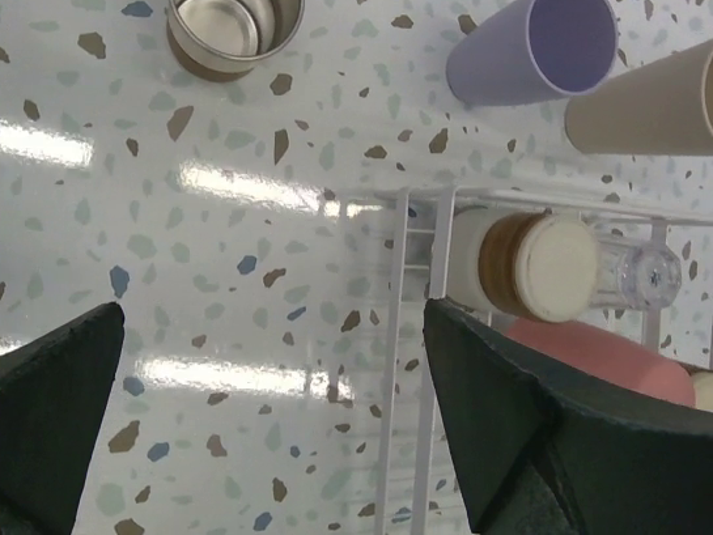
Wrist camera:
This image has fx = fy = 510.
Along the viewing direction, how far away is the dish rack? The estimated depth of the dish rack from the camera is 418 mm.
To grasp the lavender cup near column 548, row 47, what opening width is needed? From the image, the width of the lavender cup near column 548, row 47 is estimated at 71 mm.
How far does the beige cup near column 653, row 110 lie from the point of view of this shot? Measured from the camera, the beige cup near column 653, row 110 is 373 mm away.
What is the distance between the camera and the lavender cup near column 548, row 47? The range from the camera to the lavender cup near column 548, row 47 is 378 mm.
